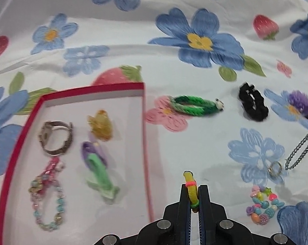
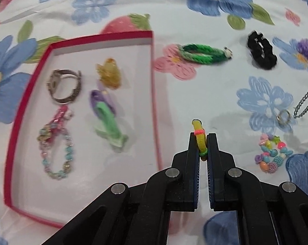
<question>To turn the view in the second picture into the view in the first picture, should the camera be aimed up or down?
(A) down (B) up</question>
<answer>(B)</answer>
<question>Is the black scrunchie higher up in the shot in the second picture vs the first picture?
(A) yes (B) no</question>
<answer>(A)</answer>
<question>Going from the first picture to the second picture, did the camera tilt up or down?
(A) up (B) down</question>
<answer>(B)</answer>
